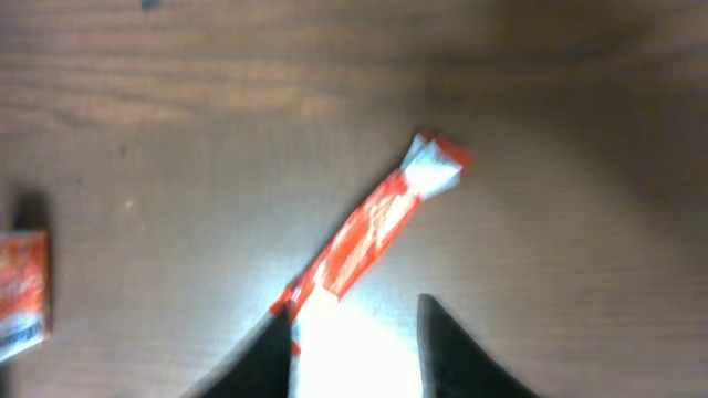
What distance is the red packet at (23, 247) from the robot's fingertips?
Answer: 241mm
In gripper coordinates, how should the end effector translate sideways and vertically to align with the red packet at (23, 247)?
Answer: left: 205mm, then down: 50mm
